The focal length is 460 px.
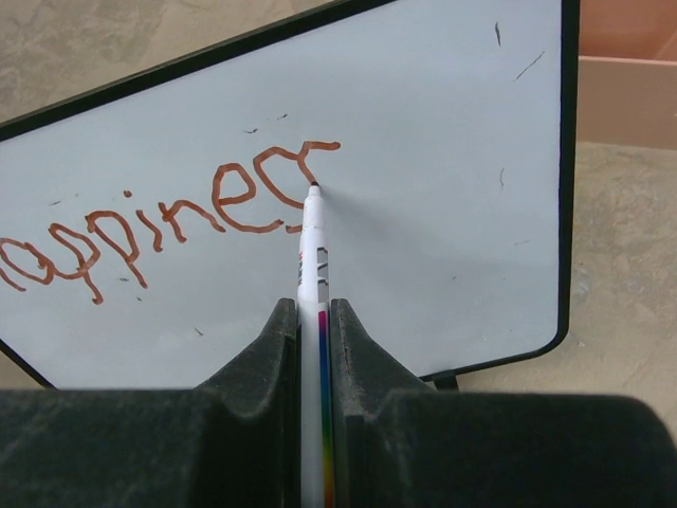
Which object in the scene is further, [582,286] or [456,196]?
[582,286]

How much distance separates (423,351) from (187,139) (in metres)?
0.166

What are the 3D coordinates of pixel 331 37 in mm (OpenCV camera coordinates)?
(-2, -73, 155)

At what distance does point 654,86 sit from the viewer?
0.845 feet

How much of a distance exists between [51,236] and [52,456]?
0.670 ft

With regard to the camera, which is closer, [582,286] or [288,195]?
[288,195]

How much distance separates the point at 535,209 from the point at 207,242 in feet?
0.479

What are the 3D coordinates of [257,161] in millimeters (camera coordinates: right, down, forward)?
(-32, -37, 183)

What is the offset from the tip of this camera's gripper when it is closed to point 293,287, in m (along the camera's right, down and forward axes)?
(-0.015, -0.001, 0.076)

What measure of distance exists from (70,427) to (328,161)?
0.527 ft

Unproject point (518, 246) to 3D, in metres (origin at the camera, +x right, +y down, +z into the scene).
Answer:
(0.083, -0.004, 0.215)

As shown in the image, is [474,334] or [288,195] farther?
[474,334]

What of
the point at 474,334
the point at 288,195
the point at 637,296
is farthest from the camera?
the point at 637,296

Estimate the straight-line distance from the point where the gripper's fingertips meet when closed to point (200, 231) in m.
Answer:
0.081

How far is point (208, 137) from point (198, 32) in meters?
0.272

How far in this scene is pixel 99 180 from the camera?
0.185 m

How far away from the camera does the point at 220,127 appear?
0.173 m

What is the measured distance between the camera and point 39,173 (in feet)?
0.596

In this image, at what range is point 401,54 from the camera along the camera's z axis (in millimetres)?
160

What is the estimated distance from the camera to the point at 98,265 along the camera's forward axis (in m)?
0.213

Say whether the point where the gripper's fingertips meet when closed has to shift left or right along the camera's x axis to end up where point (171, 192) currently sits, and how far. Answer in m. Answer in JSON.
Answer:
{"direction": "left", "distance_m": 0.062}

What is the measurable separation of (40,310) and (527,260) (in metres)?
0.244

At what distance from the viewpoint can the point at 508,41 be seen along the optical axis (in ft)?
0.522

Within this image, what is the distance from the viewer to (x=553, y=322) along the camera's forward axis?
0.249m

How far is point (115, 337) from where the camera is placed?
0.796 ft

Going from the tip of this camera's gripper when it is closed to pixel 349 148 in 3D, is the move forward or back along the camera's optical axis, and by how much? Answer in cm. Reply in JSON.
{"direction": "forward", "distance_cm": 3.2}

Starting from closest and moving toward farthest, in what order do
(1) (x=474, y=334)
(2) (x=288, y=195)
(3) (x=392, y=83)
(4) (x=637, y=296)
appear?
(3) (x=392, y=83)
(2) (x=288, y=195)
(1) (x=474, y=334)
(4) (x=637, y=296)
